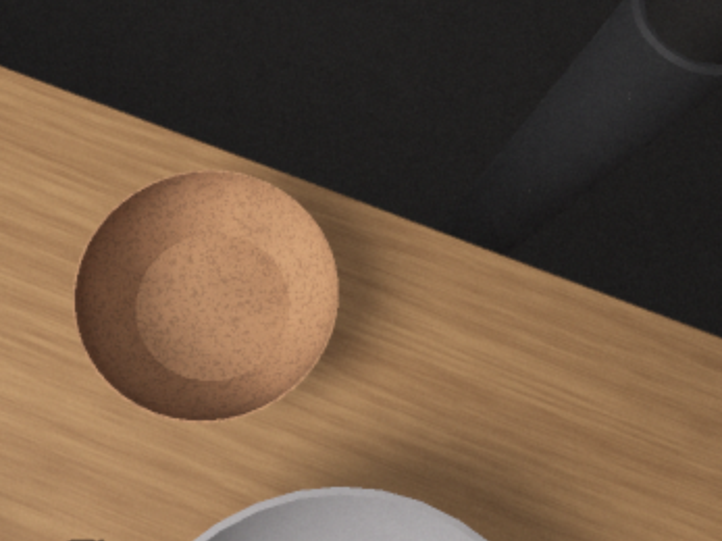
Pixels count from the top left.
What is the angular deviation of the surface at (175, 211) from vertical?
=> 39°
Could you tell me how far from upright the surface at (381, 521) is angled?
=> 35°
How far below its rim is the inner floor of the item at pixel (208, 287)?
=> 0.032 meters
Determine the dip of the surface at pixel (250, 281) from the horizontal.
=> 0°
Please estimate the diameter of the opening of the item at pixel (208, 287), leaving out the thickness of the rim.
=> 0.120 meters
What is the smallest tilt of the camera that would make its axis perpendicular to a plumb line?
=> 70°
